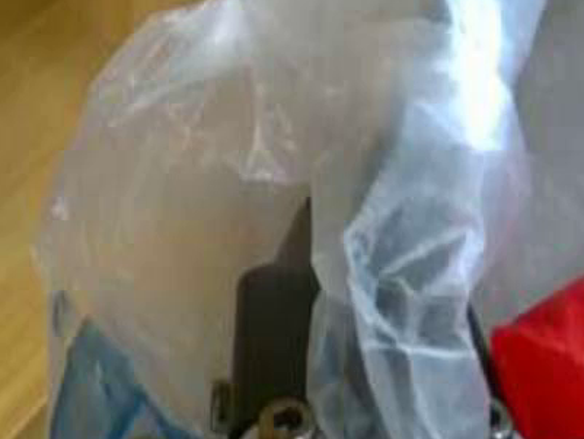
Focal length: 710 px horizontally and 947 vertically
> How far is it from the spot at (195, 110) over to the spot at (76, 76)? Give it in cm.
approximately 37.1 centimetres
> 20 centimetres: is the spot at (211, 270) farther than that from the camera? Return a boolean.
false
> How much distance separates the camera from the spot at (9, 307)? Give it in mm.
approximately 414 millimetres
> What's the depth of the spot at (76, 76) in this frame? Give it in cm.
approximately 49.3 centimetres
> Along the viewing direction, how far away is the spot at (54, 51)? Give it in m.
approximately 0.501 metres
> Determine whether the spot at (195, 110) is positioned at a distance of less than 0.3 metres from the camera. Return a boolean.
true
